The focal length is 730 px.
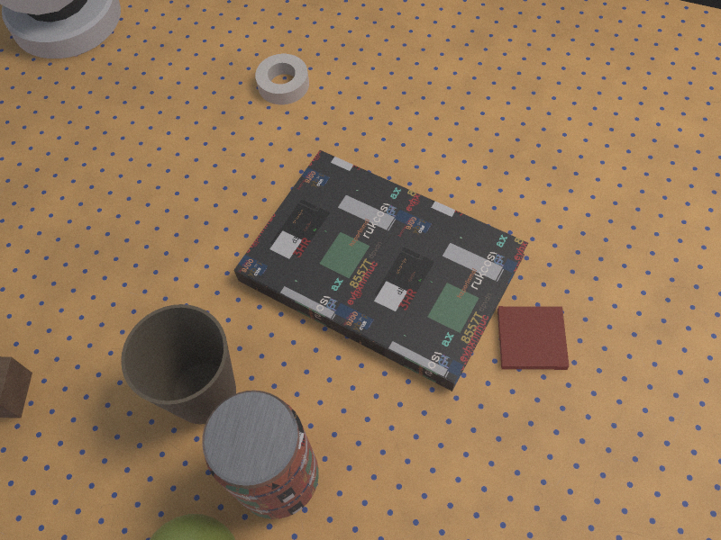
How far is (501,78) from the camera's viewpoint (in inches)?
33.14

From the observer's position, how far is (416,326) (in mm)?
679

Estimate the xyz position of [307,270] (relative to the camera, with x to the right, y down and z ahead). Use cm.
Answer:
(-5.1, 0.0, 71.0)

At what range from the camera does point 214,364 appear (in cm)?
69.1

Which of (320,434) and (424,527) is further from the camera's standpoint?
(320,434)

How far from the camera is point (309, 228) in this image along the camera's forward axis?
2.402 feet

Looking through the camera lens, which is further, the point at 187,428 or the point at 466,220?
the point at 466,220

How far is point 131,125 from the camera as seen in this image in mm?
833

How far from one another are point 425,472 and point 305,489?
113mm

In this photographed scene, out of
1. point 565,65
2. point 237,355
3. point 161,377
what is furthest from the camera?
point 565,65

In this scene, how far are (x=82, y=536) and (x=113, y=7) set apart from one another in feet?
2.00

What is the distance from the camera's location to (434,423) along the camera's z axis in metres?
0.66

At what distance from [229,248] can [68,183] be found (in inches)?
8.00

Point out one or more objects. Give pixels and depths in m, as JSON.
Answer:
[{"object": "jar", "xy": [260, 454], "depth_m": 0.515}, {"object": "book", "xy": [384, 266], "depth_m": 0.709}, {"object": "cup", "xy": [179, 362], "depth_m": 0.674}]

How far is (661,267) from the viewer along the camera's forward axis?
0.72 metres

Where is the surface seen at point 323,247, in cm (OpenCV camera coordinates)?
(-3.7, -2.3, 72.1)

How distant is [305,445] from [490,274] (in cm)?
26.2

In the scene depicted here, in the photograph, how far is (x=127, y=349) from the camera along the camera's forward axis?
0.60m
